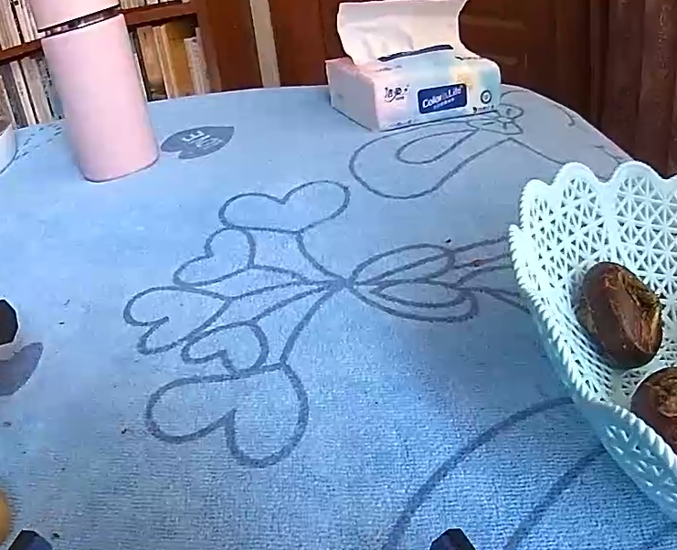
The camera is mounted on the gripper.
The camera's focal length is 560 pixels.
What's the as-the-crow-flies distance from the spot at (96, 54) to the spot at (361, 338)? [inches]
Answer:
~11.3 inches
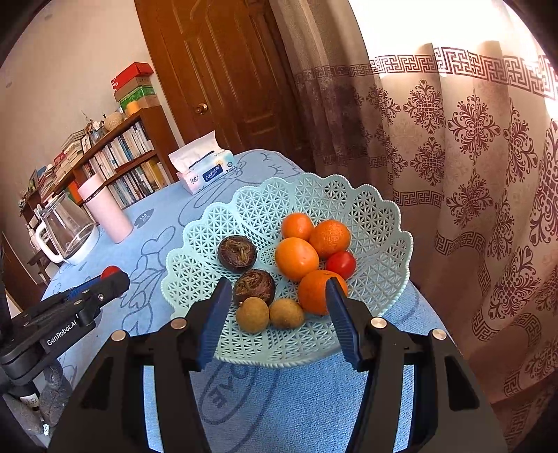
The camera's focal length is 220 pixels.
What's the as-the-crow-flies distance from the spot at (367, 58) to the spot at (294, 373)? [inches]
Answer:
~34.9 inches
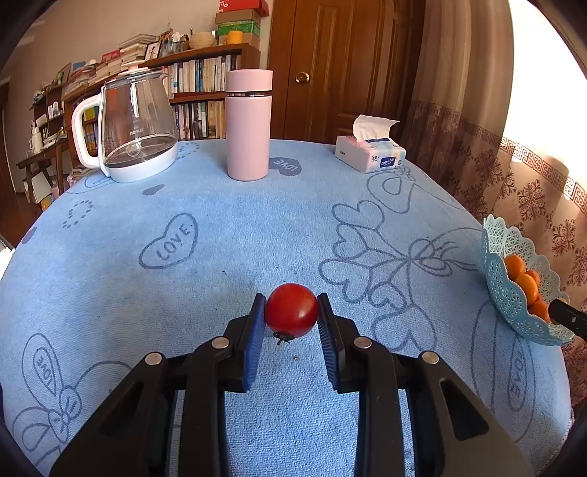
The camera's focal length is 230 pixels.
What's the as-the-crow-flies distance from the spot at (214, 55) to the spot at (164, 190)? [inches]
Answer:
~40.0 inches
